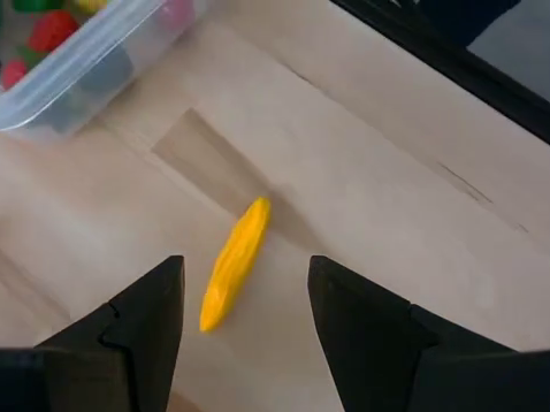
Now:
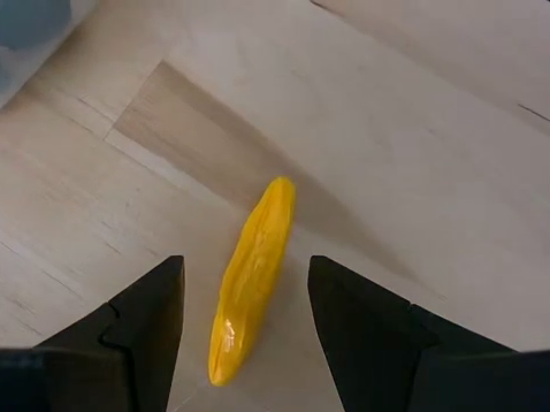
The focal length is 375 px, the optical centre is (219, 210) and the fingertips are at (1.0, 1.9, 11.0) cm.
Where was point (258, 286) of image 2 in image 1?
[238, 268]
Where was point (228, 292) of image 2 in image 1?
[218, 270]
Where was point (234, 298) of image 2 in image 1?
[221, 274]
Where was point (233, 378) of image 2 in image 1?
[216, 327]
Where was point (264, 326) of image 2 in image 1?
[241, 294]
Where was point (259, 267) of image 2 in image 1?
[239, 256]
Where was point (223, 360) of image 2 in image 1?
[210, 312]
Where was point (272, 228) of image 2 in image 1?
[251, 231]
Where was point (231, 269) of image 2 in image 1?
[222, 255]
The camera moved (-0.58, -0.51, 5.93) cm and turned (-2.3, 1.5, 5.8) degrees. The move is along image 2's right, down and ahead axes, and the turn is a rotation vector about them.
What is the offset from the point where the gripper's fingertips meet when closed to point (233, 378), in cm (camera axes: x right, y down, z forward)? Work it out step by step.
In image 1: (216, 327)
Lens distortion: small
Without the rotation = (216, 327) rotated by (2.3, -1.5, -5.8) degrees = (217, 311)
Parallax in y = 311 - 378 = -67 px
Pixels from centre = 311 - 210 = 101 px
Depth = (focal length · move down - pixels from centre · move ahead) / parallax = (375 · (-0.51) - 101 · 5.93) / (-67) = (-191.25 - 598.93) / (-67) = -790.18 / (-67) = 11.8 cm
Right of the camera = (x - centre x) · depth / focal length = (233 - 219) · 11.8 / 375 = 0.4 cm
Down from the camera = (y - centre y) · depth / focal length = (378 - 210) · 11.8 / 375 = 5.3 cm
Offset = (right, down, depth) - fingertips = (0.4, 5.3, 11.8) - (1.0, 1.9, 11.0) = (-0.6, 3.4, 0.8) cm
Is that point where the fingertips would close? no
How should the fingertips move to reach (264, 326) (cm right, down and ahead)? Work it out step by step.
In image 1: (241, 294)
Lens distortion: small
Without the rotation = (241, 294) rotated by (2.3, -1.5, -5.8) degrees = (239, 276)
Parallax in y = 276 - 326 = -50 px
Pixels from centre = 276 - 210 = 66 px
Depth = (focal length · move down - pixels from centre · move ahead) / parallax = (375 · (-0.51) - 66 · 5.93) / (-50) = (-191.25 - 391.38) / (-50) = -582.63 / (-50) = 11.7 cm
Right of the camera = (x - centre x) · depth / focal length = (264 - 219) · 11.7 / 375 = 1.4 cm
Down from the camera = (y - centre y) · depth / focal length = (326 - 210) · 11.7 / 375 = 3.6 cm
Offset = (right, down, depth) - fingertips = (1.4, 3.6, 11.7) - (1.0, 1.9, 11.0) = (0.4, 1.7, 0.7) cm
Is that point where the fingertips would close? no
